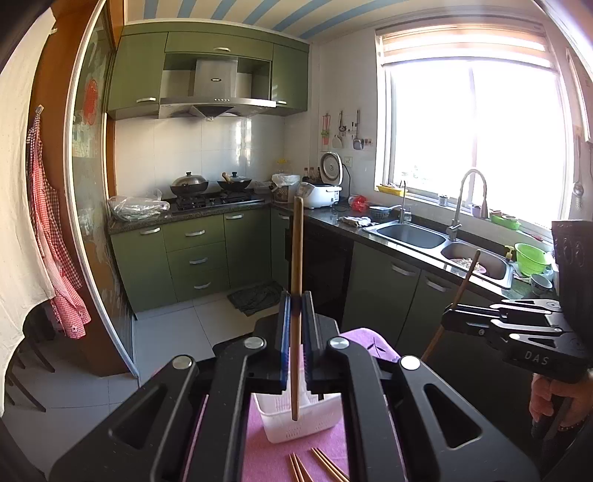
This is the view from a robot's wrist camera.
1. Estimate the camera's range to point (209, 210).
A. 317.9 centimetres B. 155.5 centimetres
B. 155.5 centimetres
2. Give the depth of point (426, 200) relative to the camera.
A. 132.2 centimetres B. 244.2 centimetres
A. 132.2 centimetres
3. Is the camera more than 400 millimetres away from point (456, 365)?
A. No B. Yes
B. Yes
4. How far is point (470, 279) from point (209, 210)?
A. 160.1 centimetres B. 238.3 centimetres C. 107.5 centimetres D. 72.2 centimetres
A. 160.1 centimetres
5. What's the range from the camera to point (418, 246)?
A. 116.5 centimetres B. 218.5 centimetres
A. 116.5 centimetres
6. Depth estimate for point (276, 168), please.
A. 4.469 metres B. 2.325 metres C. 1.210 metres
B. 2.325 metres
